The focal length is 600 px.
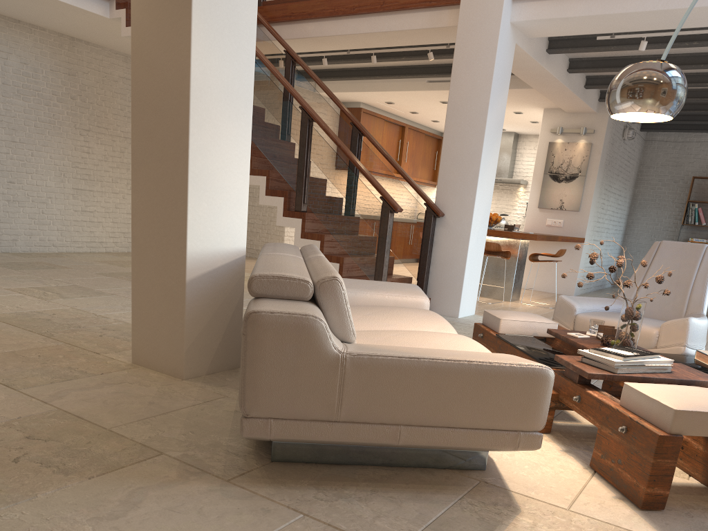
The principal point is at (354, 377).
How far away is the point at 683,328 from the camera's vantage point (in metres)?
3.89

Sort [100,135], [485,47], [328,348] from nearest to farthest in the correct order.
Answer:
[328,348], [485,47], [100,135]

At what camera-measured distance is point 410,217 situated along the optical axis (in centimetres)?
641

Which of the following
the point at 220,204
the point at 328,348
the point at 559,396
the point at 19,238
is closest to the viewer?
the point at 328,348

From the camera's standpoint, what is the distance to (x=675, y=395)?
2.33 meters

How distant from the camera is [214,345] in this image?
11.3ft

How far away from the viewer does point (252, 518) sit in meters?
1.95

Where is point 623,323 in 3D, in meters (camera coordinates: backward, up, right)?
(-3.29, 0.29, 1.47)

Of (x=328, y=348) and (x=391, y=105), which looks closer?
(x=328, y=348)

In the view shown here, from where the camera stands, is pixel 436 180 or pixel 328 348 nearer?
pixel 328 348

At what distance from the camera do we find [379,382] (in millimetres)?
2080

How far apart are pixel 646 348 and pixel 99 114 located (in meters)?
8.12

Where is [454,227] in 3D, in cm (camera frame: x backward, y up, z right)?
(-622, 155, 104)

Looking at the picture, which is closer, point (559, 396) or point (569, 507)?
point (569, 507)

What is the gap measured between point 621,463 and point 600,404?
0.29 m

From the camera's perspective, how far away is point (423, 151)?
1282cm

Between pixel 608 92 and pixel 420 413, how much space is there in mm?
1673

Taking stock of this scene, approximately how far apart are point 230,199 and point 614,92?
76.6 inches

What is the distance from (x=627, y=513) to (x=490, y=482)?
20.0 inches

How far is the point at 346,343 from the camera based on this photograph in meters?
2.26

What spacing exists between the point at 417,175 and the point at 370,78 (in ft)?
12.9

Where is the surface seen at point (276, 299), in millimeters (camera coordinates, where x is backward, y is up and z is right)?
(-2223, 291, -284)

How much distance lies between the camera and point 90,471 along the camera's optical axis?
216cm
